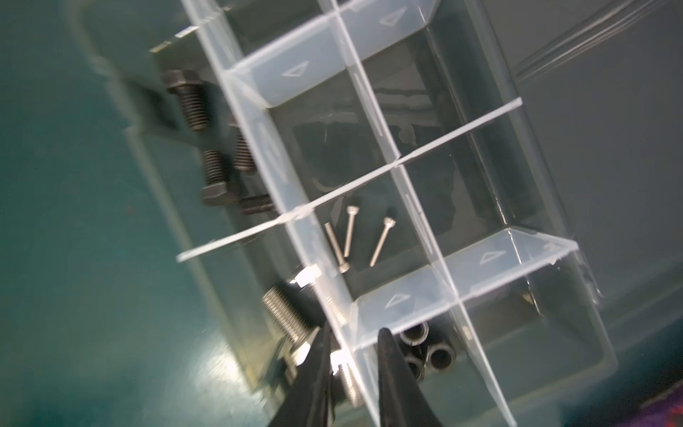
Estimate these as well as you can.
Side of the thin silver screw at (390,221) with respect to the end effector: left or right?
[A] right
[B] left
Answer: A
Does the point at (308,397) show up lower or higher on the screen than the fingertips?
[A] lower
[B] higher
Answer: A
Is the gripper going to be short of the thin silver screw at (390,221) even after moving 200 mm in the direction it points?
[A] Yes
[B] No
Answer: B
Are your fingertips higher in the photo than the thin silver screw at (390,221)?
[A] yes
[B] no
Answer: B
